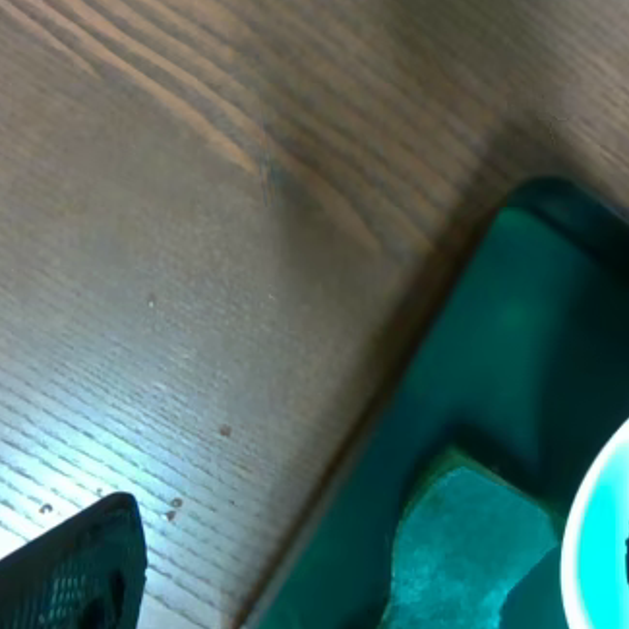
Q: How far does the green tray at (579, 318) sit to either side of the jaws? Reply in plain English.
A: With respect to the gripper tips, the lateral displacement of the green tray at (579, 318) is 9.5 cm to the right.
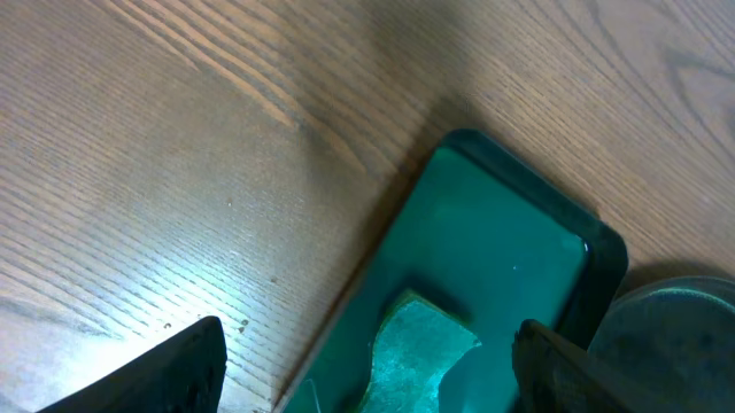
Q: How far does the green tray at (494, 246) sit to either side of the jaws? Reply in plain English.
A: With respect to the gripper tips, the lateral displacement of the green tray at (494, 246) is 10.4 cm to the right.
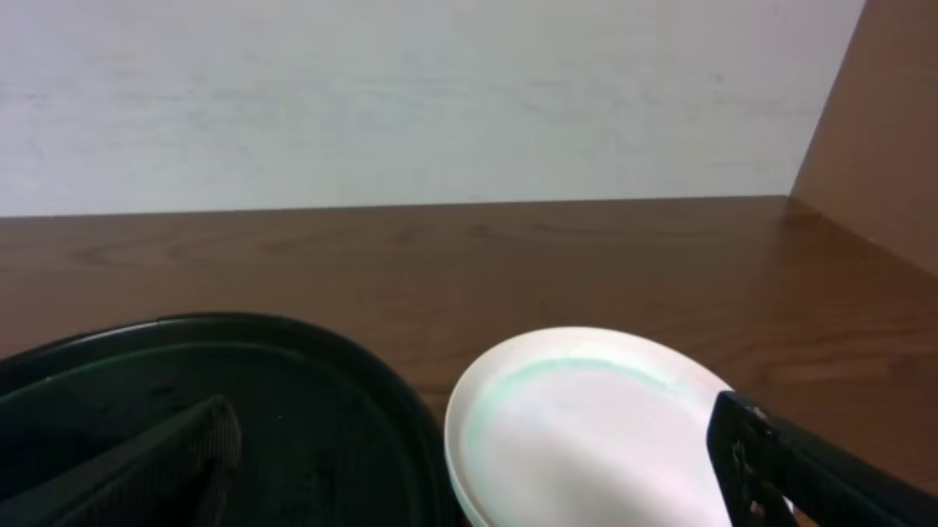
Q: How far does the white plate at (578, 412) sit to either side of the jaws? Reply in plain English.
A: With respect to the gripper tips, the lateral displacement of the white plate at (578, 412) is 7.5 cm to the right.
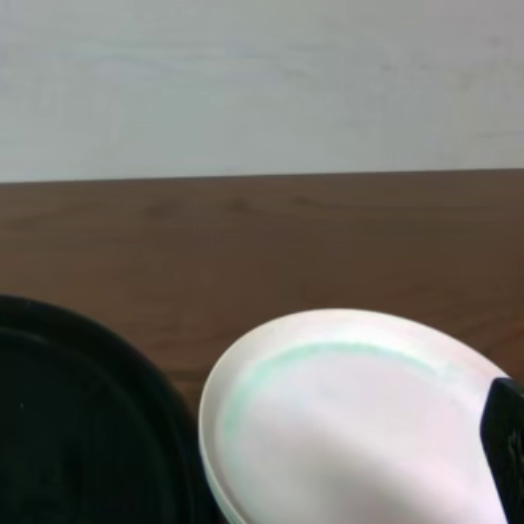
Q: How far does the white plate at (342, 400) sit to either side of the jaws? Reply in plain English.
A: With respect to the gripper tips, the lateral displacement of the white plate at (342, 400) is 7.5 cm to the right.
